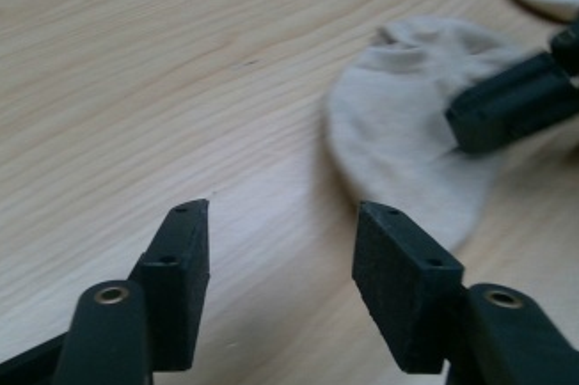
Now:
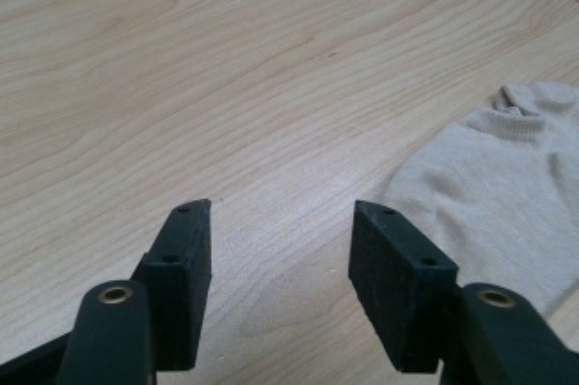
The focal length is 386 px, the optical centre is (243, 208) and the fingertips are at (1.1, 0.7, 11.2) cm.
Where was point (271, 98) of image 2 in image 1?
[177, 116]
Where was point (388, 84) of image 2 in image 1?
[311, 100]
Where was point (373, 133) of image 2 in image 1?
[293, 160]
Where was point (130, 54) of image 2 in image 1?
[6, 58]
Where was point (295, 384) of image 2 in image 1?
out of view
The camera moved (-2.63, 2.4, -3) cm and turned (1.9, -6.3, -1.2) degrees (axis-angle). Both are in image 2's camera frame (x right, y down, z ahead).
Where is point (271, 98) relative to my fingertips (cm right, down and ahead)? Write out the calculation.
In image 1: (177, 116)
Lens distortion: small
With the camera's turn undone = (177, 116) rotated by (-1.9, 6.3, 1.2) degrees = (222, 130)
Disparity in x = 222 - 271 = -49 px
Pixels from centre = 222 - 243 = -21 px
Depth = (focal length · move right - pixels from centre · move ahead) / disparity = (386 · (-2.63) - (-21) · (-3)) / (-49) = (-1015.18 - 63) / (-49) = -1078.18 / (-49) = 22.0 cm
Right of the camera = (x - centre x) · depth / focal length = (271 - 243) · 22.0 / 386 = 1.6 cm
Down from the camera = (y - centre y) · depth / focal length = (98 - 208) · 22.0 / 386 = -6.3 cm
From the fingertips = (right, down, depth) - fingertips = (1.6, -6.3, 22.0) - (1.1, 0.7, 11.2) = (0.5, -7.0, 10.8) cm
Would closing now pinch that exact spot? no
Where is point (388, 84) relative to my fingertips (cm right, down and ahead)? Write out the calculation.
In image 1: (311, 100)
Lens distortion: small
With the camera's turn undone = (311, 100) rotated by (-1.9, 6.3, 1.2) degrees = (357, 113)
Disparity in x = 357 - 388 = -31 px
Pixels from centre = 357 - 243 = 114 px
Depth = (focal length · move right - pixels from centre · move ahead) / disparity = (386 · (-2.63) - 114 · (-3)) / (-31) = (-1015.18 - (-342)) / (-31) = -673.18 / (-31) = 21.7 cm
Right of the camera = (x - centre x) · depth / focal length = (388 - 243) · 21.7 / 386 = 8.2 cm
Down from the camera = (y - centre y) · depth / focal length = (84 - 208) · 21.7 / 386 = -7.0 cm
From the fingertips = (right, down, depth) - fingertips = (8.2, -7.0, 21.7) - (1.1, 0.7, 11.2) = (7.1, -7.7, 10.5) cm
Would closing now pinch that exact spot? no
